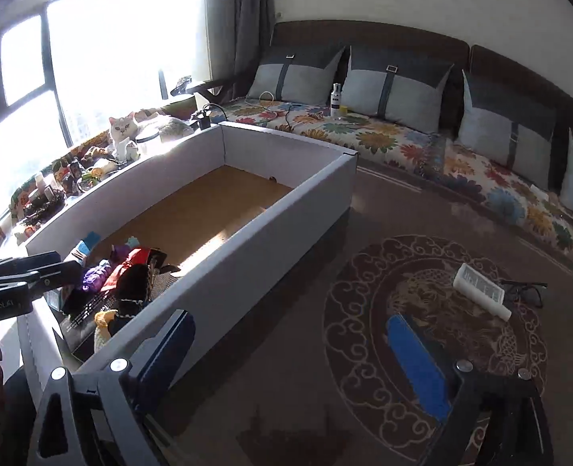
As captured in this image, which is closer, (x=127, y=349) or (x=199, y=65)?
(x=127, y=349)

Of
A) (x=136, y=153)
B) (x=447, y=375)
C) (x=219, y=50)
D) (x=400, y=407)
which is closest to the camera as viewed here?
(x=447, y=375)

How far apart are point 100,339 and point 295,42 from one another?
1795mm

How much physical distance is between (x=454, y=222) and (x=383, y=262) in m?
0.201

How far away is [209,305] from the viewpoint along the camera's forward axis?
202 mm

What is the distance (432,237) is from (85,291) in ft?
1.706

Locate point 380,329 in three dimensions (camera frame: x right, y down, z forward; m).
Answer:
(0.105, 0.107, 0.245)

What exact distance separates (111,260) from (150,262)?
0.121 m

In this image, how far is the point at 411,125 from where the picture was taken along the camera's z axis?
3.270ft

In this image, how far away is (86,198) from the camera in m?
0.303

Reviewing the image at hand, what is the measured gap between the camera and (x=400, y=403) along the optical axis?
18.0 cm

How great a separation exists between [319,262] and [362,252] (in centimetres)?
6.6

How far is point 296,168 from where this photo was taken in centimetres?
42.0

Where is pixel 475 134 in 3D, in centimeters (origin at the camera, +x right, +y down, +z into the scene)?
(87.5, -47.2, 82.7)

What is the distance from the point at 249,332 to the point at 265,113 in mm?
1124

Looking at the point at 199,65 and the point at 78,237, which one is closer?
the point at 78,237

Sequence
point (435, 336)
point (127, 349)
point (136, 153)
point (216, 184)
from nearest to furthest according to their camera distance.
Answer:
1. point (127, 349)
2. point (435, 336)
3. point (216, 184)
4. point (136, 153)

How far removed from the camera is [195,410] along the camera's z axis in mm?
181

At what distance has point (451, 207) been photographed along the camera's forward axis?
41.8cm

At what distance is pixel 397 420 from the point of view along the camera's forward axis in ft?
0.546

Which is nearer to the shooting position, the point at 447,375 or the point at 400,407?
the point at 447,375

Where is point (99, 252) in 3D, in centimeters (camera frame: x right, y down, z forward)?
(-32.6, 3.0, 33.7)

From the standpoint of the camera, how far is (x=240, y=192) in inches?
17.60
